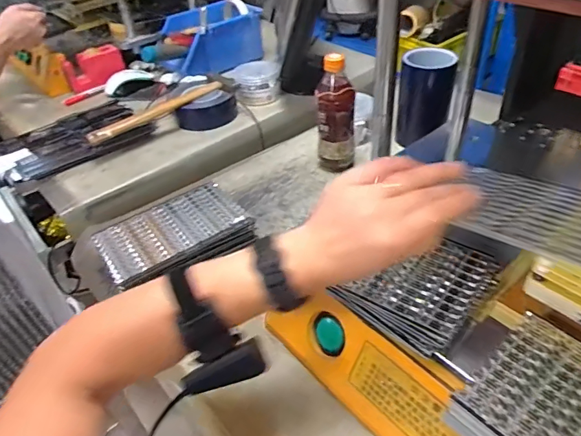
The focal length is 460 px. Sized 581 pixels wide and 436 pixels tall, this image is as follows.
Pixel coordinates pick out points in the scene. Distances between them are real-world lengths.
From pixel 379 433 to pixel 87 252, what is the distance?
47.7 centimetres

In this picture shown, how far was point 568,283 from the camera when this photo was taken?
377 millimetres

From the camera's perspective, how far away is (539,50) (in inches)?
25.26

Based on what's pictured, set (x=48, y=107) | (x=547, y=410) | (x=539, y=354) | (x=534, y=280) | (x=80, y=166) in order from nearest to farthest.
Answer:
(x=547, y=410) → (x=539, y=354) → (x=534, y=280) → (x=80, y=166) → (x=48, y=107)

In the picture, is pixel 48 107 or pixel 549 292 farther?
pixel 48 107

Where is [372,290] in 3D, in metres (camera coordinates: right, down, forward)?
(0.077, 0.068, 0.426)

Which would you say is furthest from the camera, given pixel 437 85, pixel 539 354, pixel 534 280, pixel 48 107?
pixel 48 107

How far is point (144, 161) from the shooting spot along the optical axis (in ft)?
2.79

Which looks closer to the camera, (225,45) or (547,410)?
(547,410)

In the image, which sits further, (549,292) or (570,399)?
(549,292)

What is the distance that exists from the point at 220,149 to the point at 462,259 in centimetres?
56.9

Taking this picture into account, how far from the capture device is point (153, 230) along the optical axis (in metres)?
0.64

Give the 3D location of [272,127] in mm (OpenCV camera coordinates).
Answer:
(-38, -186, 934)

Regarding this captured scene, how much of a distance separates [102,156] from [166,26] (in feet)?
1.52

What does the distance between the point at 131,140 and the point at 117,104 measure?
0.665ft

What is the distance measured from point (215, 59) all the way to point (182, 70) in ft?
0.30

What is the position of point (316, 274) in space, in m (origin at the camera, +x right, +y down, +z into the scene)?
(0.020, 0.044, 0.351)

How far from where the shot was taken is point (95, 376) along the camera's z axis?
333 mm

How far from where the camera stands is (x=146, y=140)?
0.91 m

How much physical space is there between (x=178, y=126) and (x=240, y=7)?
1.450 feet

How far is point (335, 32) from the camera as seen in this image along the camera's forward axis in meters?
2.41

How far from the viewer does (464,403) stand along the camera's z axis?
33.4cm

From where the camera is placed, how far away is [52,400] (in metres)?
0.32
